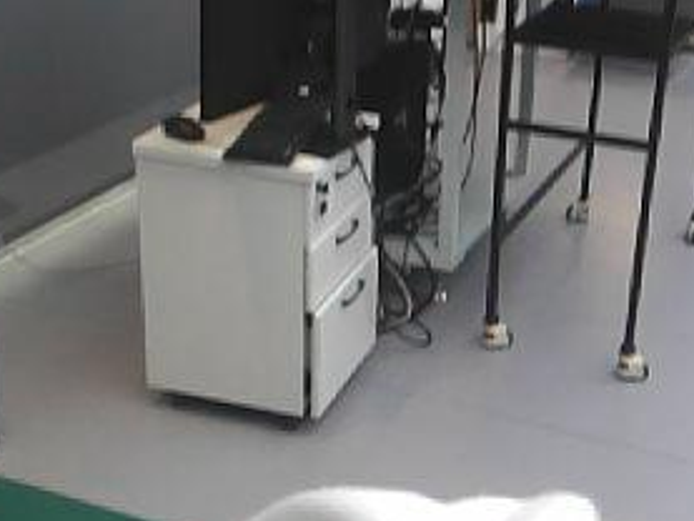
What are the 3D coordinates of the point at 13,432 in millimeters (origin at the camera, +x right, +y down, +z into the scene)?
(-723, 376, 2766)

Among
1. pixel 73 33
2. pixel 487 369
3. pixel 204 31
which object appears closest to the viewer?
pixel 204 31

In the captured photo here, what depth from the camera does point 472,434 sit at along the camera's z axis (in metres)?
2.738

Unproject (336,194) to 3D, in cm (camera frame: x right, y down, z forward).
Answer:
(-2.1, -14.2, 266.3)

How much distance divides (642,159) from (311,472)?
2315mm

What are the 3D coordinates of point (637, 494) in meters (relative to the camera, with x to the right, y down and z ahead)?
(0.602, 0.486, 2.518)

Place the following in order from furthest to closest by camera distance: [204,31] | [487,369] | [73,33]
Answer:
[73,33] > [487,369] > [204,31]

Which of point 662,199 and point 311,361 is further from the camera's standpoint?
point 662,199

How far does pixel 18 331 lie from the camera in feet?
10.525

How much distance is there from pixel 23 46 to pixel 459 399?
1.685m

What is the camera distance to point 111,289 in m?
3.443

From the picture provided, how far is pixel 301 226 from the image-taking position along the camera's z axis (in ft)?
8.394

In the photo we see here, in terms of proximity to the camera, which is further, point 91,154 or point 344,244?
point 91,154

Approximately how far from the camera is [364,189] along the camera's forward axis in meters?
2.804

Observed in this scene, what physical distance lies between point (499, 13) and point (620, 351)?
915 millimetres

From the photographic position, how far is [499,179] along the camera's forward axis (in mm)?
3058

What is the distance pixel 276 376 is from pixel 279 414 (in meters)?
0.123

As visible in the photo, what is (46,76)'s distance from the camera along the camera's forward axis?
12.366ft

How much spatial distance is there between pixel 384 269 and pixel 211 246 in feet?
2.279

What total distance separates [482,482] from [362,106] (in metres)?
0.949

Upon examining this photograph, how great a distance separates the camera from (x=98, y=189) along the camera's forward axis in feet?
13.190

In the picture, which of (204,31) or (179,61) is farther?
(179,61)

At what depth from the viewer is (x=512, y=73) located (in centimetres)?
320.7
